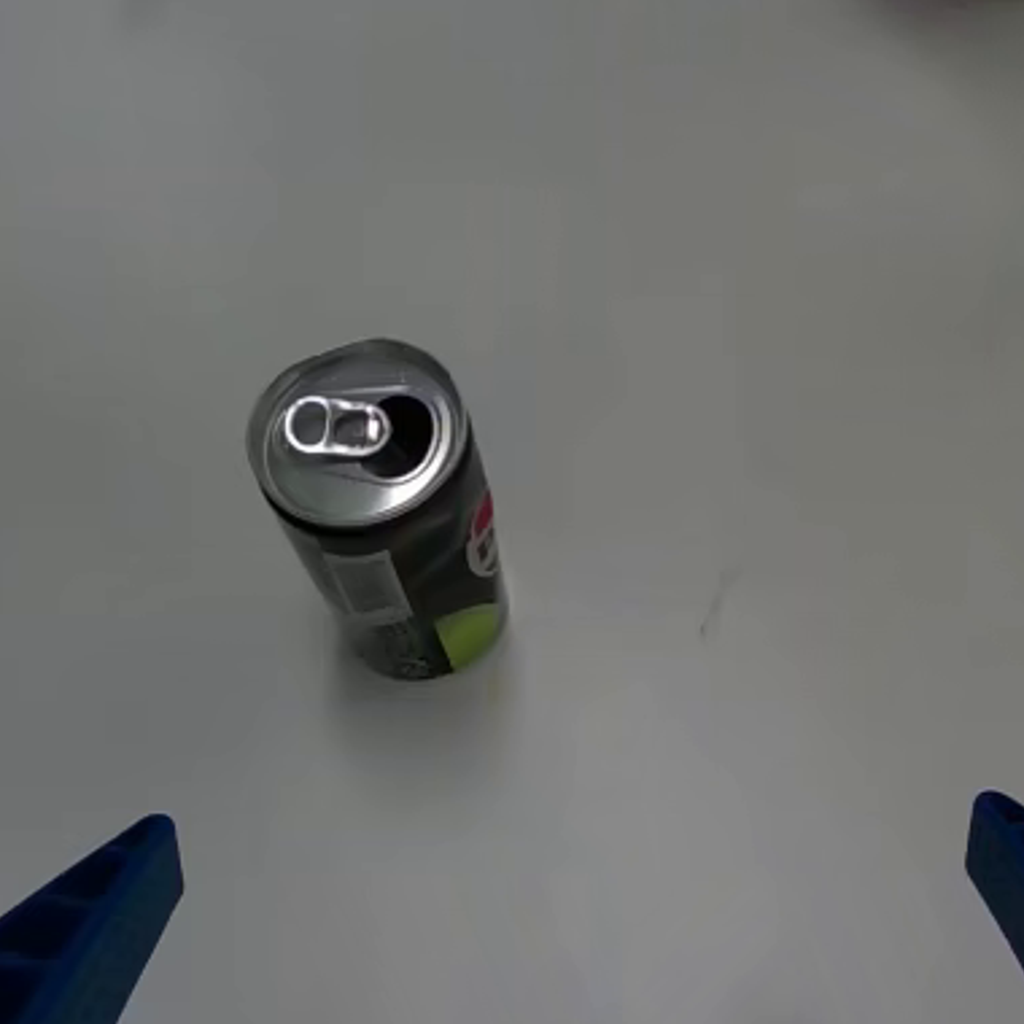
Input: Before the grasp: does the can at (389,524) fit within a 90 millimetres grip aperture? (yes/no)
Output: yes
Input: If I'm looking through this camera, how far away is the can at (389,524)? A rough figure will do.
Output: It's 24 centimetres away.
